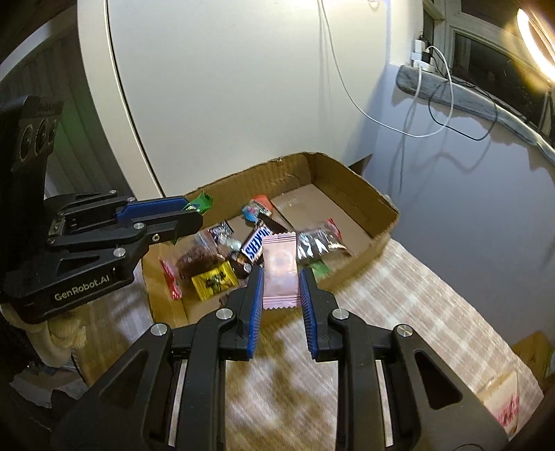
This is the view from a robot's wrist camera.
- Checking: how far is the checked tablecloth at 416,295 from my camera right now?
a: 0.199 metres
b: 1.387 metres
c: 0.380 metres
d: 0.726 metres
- a
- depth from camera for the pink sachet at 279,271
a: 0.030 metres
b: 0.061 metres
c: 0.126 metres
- c
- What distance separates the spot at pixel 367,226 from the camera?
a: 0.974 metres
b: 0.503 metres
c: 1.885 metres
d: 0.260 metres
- d
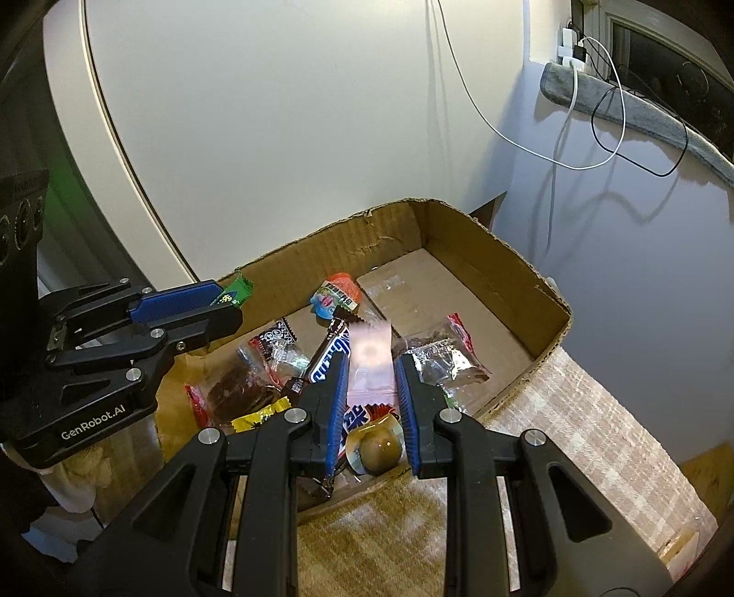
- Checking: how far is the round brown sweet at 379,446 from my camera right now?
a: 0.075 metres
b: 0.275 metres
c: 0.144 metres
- c
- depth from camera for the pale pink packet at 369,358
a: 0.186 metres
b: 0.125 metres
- b
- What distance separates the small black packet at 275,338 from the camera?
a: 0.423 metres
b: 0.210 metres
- b
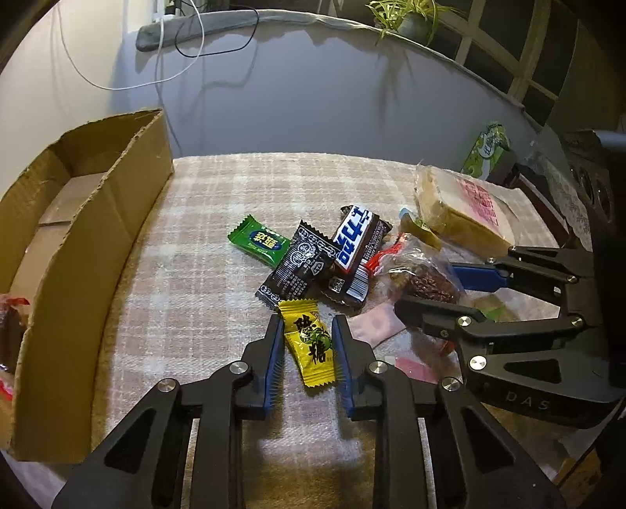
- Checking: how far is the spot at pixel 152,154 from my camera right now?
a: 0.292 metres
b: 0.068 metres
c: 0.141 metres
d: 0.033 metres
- c
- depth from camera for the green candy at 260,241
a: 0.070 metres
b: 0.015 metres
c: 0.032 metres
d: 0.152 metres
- d
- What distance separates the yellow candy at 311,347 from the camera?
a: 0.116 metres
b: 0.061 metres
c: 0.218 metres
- a
